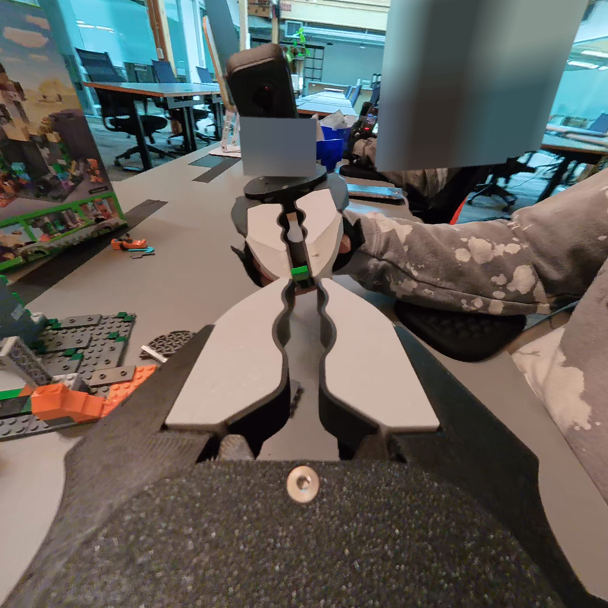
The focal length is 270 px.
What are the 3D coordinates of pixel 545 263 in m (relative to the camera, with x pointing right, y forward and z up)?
(0.282, 0.308, 0.048)

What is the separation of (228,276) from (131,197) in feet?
1.270

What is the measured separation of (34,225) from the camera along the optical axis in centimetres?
36.0

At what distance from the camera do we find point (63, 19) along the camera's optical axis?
13.175 ft

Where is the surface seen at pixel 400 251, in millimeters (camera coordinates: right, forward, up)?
(118, 323, 65)

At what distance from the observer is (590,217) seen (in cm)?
27.7

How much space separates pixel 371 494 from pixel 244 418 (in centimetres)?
3.2

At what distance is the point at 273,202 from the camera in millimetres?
212

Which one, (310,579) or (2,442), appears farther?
(2,442)

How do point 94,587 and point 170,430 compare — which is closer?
point 94,587

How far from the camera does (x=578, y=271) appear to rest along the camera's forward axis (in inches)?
11.69

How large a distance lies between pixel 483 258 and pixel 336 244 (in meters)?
0.249

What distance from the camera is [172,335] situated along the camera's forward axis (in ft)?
0.943

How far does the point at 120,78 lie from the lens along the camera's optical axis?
295.6 cm

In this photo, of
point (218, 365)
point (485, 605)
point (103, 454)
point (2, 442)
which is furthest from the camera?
point (2, 442)

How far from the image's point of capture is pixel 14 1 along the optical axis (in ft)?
0.962

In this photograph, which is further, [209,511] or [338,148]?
[338,148]

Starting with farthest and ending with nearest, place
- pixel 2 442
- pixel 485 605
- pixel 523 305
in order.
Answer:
1. pixel 523 305
2. pixel 2 442
3. pixel 485 605

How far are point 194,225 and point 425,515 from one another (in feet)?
1.793

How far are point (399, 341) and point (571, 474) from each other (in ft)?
0.845

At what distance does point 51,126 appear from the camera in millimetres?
350

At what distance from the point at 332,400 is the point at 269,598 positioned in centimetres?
3.7

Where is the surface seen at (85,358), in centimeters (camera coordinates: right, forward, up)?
(-20.6, 25.5, -5.1)
